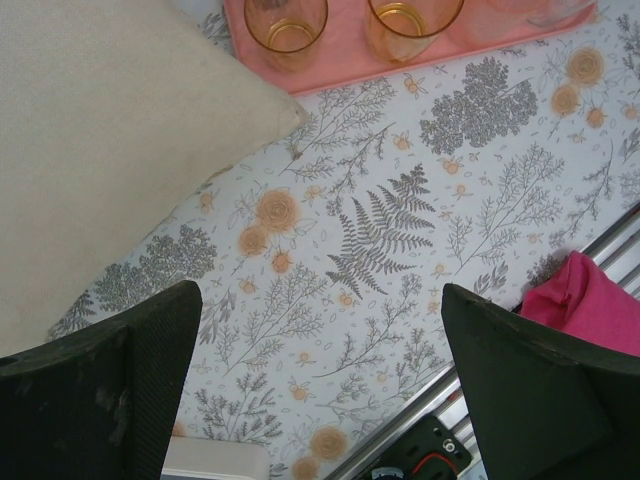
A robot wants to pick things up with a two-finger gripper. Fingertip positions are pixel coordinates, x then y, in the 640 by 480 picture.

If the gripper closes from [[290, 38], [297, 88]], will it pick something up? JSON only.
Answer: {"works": true}

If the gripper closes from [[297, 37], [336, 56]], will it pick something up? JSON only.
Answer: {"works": true}

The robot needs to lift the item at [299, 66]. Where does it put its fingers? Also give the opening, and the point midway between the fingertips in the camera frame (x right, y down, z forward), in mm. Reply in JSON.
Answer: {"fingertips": [[289, 46], [294, 79]], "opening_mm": 33, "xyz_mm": [-24, -175, 383]}

